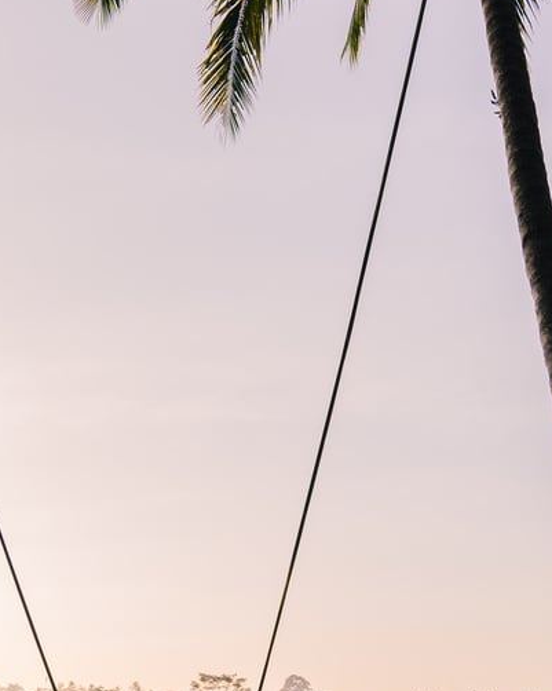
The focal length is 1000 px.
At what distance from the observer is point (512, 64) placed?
19.2 ft

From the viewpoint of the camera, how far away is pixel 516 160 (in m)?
5.58

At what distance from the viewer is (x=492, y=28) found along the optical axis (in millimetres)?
6020

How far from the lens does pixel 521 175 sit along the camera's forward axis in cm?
553

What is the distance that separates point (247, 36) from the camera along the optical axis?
309 inches
